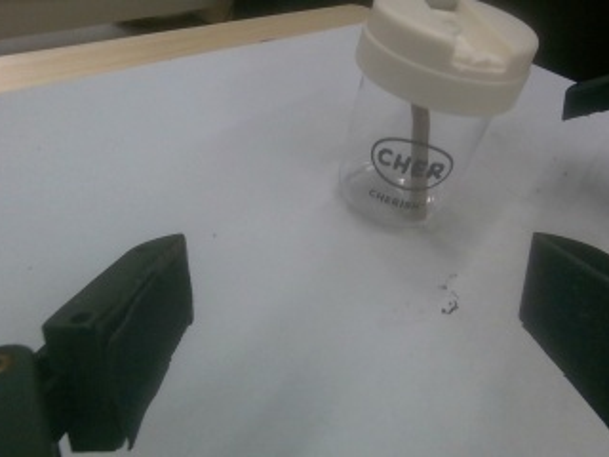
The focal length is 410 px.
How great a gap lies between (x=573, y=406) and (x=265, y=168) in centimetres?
21.3

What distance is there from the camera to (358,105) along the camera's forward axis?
0.219 meters

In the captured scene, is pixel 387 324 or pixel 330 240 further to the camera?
pixel 330 240

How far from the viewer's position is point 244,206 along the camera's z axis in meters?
0.247

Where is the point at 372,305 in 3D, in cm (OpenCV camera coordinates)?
(3.4, 3.9, 20.9)

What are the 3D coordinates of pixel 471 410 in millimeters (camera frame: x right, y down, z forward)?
(73, 79, 177)

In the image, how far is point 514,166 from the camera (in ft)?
1.084

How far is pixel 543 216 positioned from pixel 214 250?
228mm

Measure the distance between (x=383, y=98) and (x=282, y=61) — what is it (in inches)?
9.04

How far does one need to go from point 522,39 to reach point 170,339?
0.199m

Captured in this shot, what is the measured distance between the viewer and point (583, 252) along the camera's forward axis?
0.080 metres

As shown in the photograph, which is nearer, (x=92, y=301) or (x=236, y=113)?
(x=92, y=301)

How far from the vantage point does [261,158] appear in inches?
11.14

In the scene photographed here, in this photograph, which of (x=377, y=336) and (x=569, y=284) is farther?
(x=377, y=336)

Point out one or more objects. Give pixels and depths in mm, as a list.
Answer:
- jar (431,122): 194 mm

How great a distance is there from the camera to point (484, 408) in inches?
7.02

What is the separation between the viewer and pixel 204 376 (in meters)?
0.171

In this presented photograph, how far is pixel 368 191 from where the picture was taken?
0.782 ft
